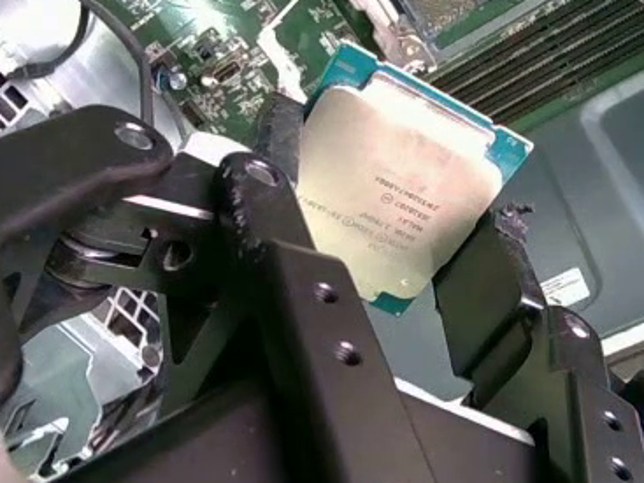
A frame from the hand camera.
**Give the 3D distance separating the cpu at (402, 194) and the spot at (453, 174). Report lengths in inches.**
0.4 in.

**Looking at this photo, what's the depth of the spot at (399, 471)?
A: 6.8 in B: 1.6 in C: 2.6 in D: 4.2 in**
C

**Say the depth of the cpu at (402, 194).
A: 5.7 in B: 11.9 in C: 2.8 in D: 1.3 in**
A

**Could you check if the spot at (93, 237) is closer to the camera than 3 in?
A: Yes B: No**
B

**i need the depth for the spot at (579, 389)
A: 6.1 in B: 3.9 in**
B

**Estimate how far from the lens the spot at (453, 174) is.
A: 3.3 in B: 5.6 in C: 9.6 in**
B

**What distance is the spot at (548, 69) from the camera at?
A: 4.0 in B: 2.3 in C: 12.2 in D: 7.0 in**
C

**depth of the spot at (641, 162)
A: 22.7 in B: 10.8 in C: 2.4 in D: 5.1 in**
B

